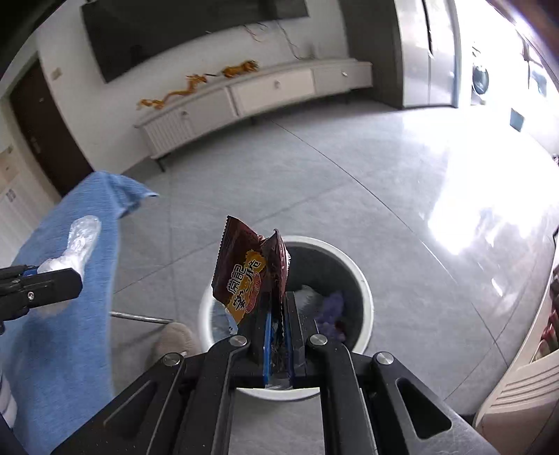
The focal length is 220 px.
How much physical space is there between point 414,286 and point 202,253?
0.697 meters

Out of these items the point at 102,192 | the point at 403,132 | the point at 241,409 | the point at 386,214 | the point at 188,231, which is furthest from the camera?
the point at 403,132

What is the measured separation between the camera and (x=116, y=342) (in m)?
0.567

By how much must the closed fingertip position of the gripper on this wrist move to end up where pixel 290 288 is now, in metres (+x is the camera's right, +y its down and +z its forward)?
(0.028, 0.051, 0.290)

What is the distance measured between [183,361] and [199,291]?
62.6 centimetres

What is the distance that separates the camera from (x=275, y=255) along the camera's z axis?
114mm

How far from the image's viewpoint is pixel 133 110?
41.95 inches

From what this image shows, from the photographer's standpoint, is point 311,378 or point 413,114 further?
point 413,114

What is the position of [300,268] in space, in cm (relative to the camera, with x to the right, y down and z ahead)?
(4.5, 4.5, 38.2)

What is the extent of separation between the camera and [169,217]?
93.5 centimetres

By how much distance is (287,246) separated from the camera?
35.3 cm

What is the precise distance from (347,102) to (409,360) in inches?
73.32

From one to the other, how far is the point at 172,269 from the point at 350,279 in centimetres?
65.0

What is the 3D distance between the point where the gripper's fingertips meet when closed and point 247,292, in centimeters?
4.2

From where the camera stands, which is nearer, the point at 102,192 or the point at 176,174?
the point at 102,192

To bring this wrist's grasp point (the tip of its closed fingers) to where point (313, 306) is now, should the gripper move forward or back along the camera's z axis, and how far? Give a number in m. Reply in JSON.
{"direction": "forward", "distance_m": 0.252}

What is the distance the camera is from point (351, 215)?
0.709m

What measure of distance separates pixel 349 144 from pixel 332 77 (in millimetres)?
732

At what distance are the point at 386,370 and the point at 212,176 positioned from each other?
1158 mm

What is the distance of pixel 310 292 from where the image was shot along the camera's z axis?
1.310 feet

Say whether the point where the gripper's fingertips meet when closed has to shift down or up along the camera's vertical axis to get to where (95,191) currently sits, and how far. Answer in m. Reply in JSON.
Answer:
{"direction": "up", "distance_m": 0.127}

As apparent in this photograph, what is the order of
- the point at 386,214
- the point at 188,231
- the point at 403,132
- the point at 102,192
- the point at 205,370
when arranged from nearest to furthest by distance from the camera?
the point at 205,370, the point at 102,192, the point at 386,214, the point at 188,231, the point at 403,132

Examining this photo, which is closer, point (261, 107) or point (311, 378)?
point (311, 378)

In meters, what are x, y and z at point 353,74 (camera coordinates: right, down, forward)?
(0.605, -1.324, 1.209)

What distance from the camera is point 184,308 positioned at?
614mm

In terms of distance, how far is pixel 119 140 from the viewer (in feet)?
3.851

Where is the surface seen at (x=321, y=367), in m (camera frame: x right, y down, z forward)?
(0.017, 0.045, 0.068)
